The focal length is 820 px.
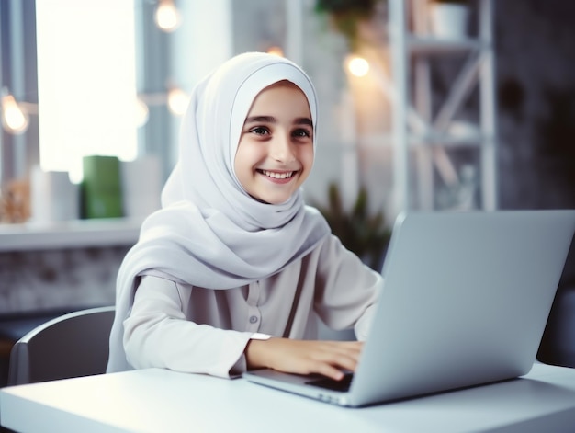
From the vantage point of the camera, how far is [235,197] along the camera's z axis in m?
1.35

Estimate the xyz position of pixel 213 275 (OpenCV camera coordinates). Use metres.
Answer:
(-0.12, 0.09, 1.28)

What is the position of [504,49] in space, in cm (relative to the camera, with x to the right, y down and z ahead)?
(122, -94, 459)

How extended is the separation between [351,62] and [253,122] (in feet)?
7.32

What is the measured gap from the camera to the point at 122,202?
276 cm

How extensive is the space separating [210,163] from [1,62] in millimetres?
1766

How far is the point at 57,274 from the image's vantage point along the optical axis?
2721 mm

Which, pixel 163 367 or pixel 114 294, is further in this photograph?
pixel 114 294

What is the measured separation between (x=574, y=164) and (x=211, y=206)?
3931mm

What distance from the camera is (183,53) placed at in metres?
3.33

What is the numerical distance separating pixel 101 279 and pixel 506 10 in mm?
2943

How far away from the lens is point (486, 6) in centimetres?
386

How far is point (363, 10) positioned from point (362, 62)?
0.82 ft

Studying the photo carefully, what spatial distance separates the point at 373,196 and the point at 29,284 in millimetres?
1725

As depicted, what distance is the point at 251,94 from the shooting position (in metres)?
1.32

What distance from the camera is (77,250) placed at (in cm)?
277

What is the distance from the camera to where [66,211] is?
260cm

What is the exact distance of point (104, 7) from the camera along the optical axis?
3.07m

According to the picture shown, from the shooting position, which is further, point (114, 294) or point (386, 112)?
point (386, 112)

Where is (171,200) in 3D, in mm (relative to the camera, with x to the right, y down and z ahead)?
(-212, -28, 1484)

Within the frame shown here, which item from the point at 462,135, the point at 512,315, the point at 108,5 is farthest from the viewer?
the point at 462,135

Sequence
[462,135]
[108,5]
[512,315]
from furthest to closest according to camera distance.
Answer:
[462,135]
[108,5]
[512,315]

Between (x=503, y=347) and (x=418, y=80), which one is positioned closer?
(x=503, y=347)
